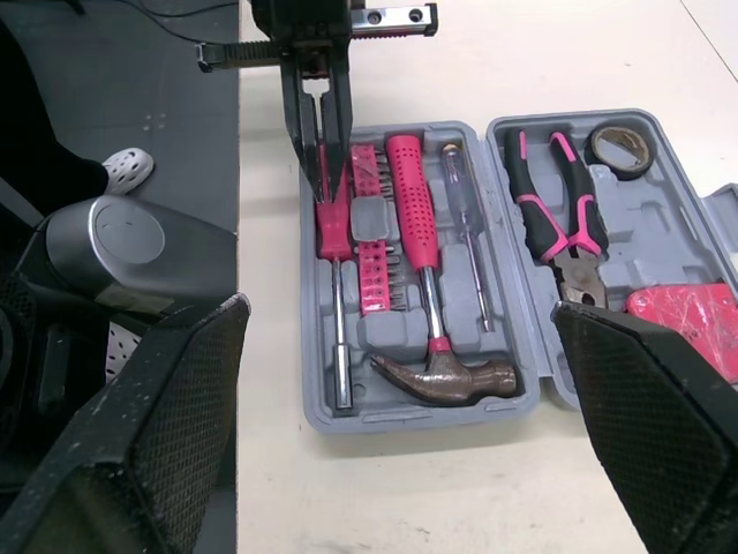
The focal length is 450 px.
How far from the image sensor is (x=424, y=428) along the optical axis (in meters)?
0.234

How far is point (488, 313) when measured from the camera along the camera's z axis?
25.0 cm

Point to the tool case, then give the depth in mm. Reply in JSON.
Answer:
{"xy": [404, 418], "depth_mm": 221}

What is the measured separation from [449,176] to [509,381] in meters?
0.138

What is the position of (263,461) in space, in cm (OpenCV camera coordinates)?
(-5.5, 9.3, 23.1)

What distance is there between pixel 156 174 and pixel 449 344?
1.295 m

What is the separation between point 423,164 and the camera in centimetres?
30.5

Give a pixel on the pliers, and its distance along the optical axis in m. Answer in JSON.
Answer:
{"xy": [566, 246], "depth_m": 0.265}

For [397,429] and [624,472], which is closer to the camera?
[624,472]

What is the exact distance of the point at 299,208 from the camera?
12.03 inches

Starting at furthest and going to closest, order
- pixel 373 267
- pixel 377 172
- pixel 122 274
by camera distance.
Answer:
pixel 122 274, pixel 377 172, pixel 373 267

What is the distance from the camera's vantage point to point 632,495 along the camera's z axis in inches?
2.95

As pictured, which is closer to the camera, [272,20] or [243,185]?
[272,20]

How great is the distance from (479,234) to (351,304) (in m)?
0.088

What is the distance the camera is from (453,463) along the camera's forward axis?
228mm

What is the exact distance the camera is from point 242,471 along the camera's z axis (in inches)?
9.04

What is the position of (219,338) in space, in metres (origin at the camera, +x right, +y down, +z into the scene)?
(-0.028, 0.011, 0.083)

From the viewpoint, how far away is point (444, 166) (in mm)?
301

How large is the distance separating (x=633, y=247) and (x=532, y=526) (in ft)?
0.561
